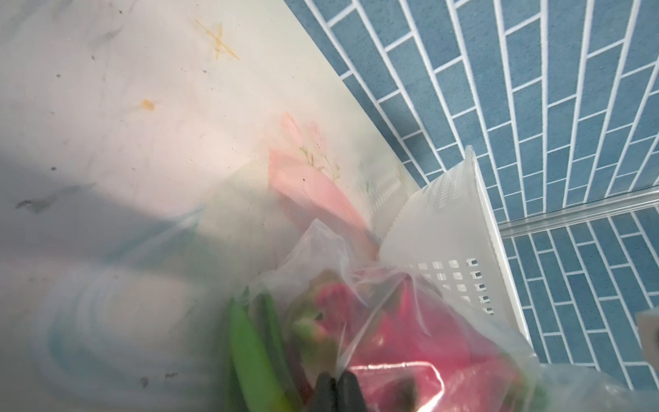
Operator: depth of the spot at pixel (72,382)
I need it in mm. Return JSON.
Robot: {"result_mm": 83}
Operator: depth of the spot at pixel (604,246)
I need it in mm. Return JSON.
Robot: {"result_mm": 627}
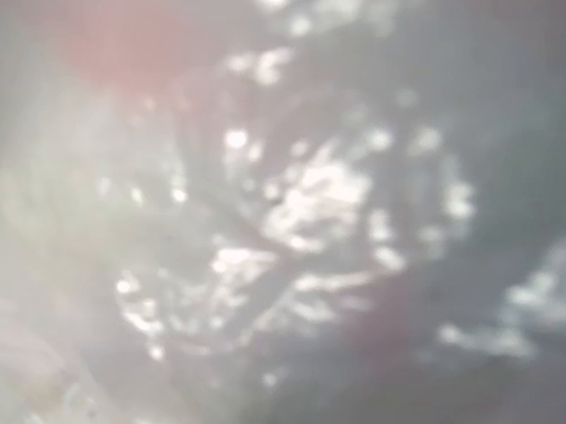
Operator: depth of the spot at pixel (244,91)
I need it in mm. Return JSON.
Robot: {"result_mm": 107}
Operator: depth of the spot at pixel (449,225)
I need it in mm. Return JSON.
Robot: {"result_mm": 100}
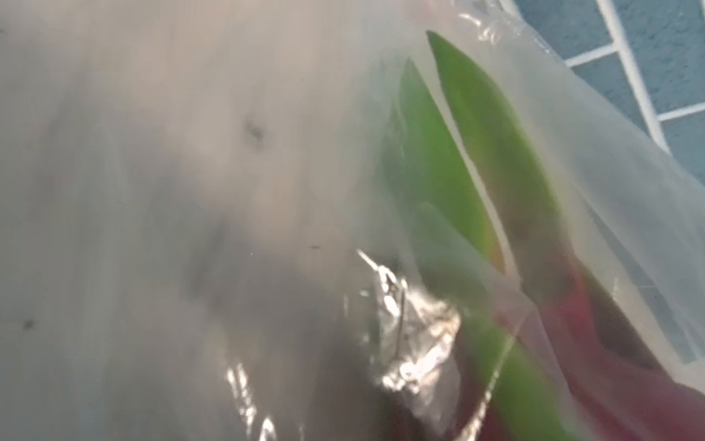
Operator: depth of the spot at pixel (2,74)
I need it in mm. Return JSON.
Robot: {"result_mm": 77}
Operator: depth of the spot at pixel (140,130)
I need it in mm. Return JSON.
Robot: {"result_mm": 93}
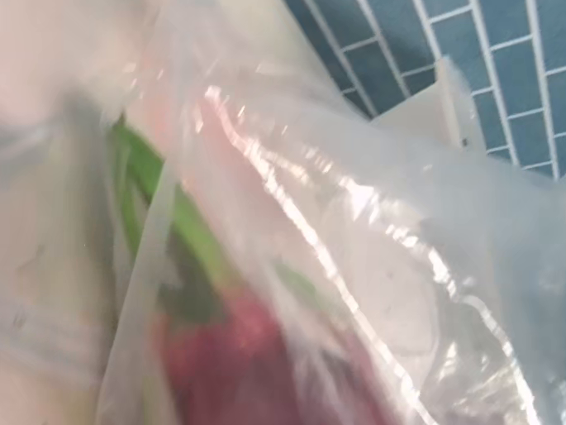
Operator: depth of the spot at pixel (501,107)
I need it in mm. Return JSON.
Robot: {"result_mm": 626}
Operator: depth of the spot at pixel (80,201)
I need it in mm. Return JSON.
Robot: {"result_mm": 190}
